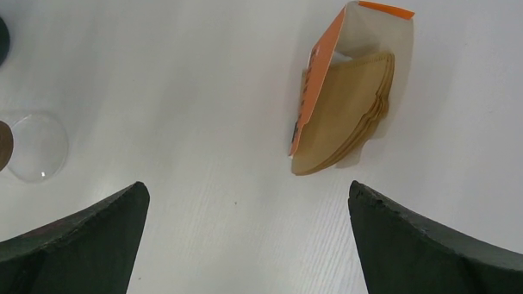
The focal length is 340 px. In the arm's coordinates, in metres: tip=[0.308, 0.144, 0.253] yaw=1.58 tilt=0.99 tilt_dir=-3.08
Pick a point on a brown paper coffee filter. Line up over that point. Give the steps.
Brown paper coffee filter: at (351, 103)
Going straight down, the gripper lands at: (264, 186)
Gap right in the image ≈ 0.083 m
Gap up in the image ≈ 0.078 m
Image right, in the arm's axes = (cos(yaw), sin(yaw)) = (cos(1.58), sin(1.58)) = (-0.009, 1.000)
Image up, in the arm's axes = (-sin(yaw), cos(yaw)) = (-1.000, -0.009)
Move = gap right × image right + gap up × image up = 0.083 × (-0.009, 1.000) + 0.078 × (-1.000, -0.009) = (-0.079, 0.082) m
New position = tip + move = (0.308, 0.144) + (-0.079, 0.082) = (0.229, 0.226) m
Distance to move = √((-0.079)² + 0.082²) = 0.114 m
Lined up already (within 0.02 m)? 0.114 ≥ 0.02, so no
